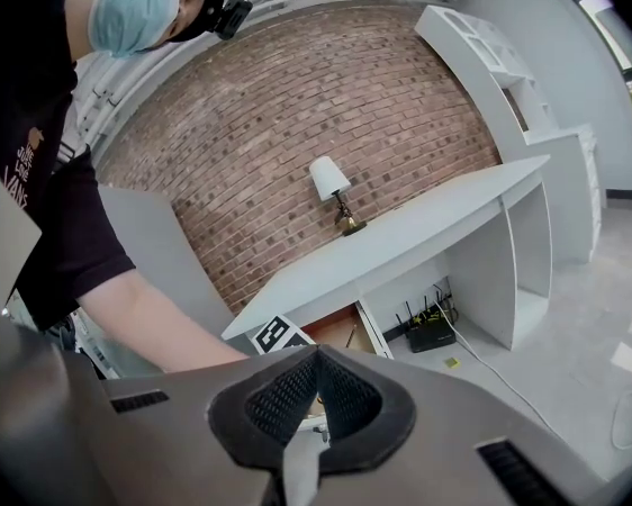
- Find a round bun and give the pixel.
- not visible
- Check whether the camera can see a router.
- yes
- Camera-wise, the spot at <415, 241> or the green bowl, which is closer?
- not visible
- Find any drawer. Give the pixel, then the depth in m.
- <340, 331>, 0.52 meters
